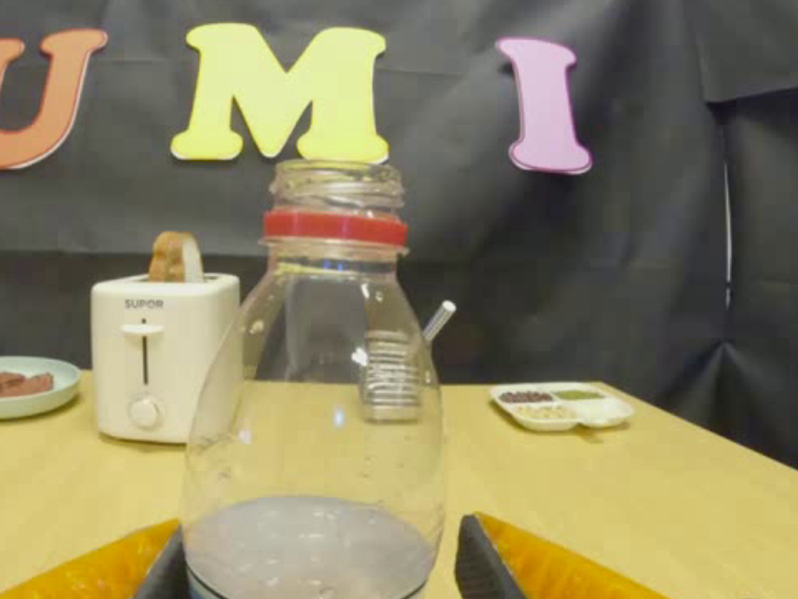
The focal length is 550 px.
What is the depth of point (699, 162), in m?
0.86
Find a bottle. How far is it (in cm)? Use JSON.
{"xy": [315, 450], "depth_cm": 10.7}
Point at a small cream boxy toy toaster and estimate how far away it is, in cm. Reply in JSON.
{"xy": [158, 320], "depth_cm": 44.5}
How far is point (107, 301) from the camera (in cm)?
45.0
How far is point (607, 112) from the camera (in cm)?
84.7
